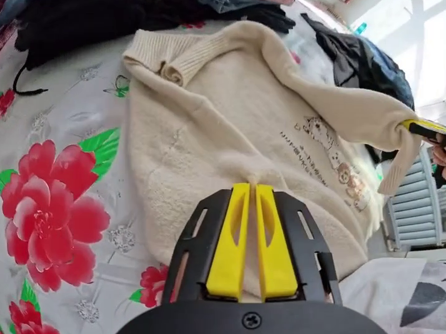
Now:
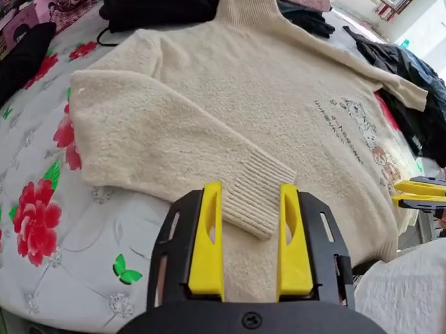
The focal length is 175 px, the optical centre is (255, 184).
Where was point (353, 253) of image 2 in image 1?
hidden
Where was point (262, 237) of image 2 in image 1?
hidden
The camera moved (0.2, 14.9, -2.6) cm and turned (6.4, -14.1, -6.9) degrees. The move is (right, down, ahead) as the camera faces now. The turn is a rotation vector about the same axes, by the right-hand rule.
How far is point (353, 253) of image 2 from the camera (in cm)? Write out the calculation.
Match in image 1: hidden, so can't triangulate
Depth ≈ 24.9 cm
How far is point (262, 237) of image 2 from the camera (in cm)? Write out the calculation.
Match in image 1: hidden, so can't triangulate
Depth ≈ 20.3 cm
